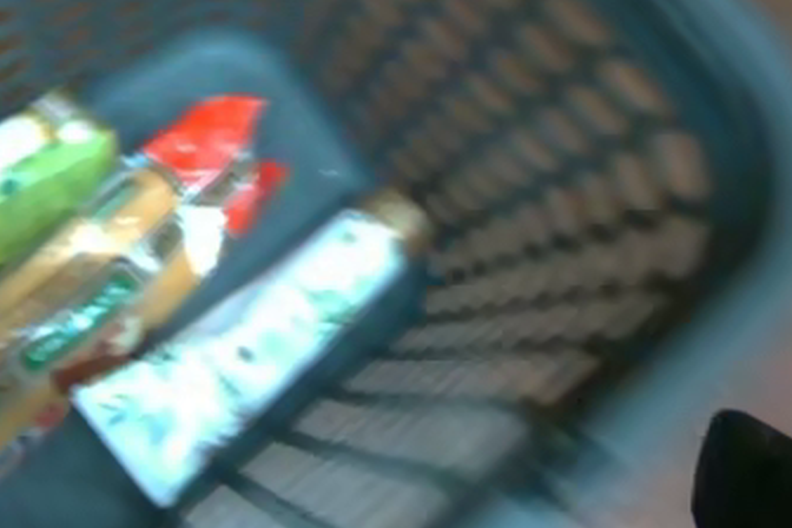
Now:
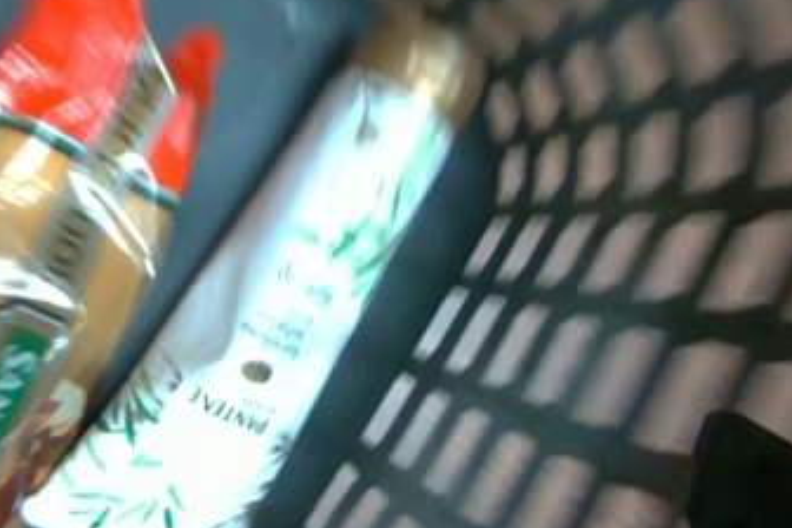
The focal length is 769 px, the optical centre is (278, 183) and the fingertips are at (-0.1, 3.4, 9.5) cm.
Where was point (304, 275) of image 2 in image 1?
[290, 307]
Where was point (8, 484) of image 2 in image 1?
[80, 365]
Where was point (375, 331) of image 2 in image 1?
[322, 371]
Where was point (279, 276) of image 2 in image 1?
[276, 302]
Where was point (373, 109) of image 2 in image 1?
[355, 226]
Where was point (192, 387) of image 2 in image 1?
[204, 350]
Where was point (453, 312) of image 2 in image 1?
[372, 372]
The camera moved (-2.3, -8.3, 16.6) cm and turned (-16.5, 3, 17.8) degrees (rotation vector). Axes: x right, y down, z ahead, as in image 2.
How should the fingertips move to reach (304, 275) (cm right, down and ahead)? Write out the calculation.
Same point in image 1: (290, 307)
Lens distortion: small
Corrected for the turn = (290, 307) rotated by (16.5, -3, -17.8) degrees = (253, 84)
Shift in y = 84 - 275 = -191 px
Pixels from centre = 84 - 183 = -99 px
Depth = (focal length × move down - pixels from centre × move ahead) / shift = (769 × (-8.3) - (-99) × 16.6) / (-191) = (-6382.7 - (-1643.4)) / (-191) = -4739.3 / (-191) = 24.8 cm
Right of the camera = (x - centre x) × depth / focal length = (304 - 278) × 24.8 / 769 = 0.8 cm
Down from the camera = (y - centre y) × depth / focal length = (275 - 183) × 24.8 / 769 = 3.0 cm
Offset = (right, down, depth) - fingertips = (0.8, 3.0, 24.8) - (-0.1, 3.4, 9.5) = (0.9, -0.4, 15.3) cm
Is that point where the fingertips would close? no
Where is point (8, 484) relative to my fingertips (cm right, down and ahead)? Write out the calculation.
Same point in image 1: (80, 365)
Lens distortion: small
Corrected for the turn = (80, 365) rotated by (16.5, -3, -17.8) degrees = (75, 201)
Shift in y = 201 - 484 = -283 px
Pixels from centre = 201 - 183 = 18 px
Depth = (focal length × move down - pixels from centre × move ahead) / shift = (769 × (-8.3) - 18 × 16.6) / (-283) = (-6382.7 - 298.8) / (-283) = -6681.5 / (-283) = 23.6 cm
Right of the camera = (x - centre x) × depth / focal length = (8 - 278) × 23.6 / 769 = -8.3 cm
Down from the camera = (y - centre y) × depth / focal length = (484 - 183) × 23.6 / 769 = 9.2 cm
Offset = (right, down, depth) - fingertips = (-8.3, 9.2, 23.6) - (-0.1, 3.4, 9.5) = (-8.2, 5.8, 14.1) cm
Is that point where the fingertips would close? no
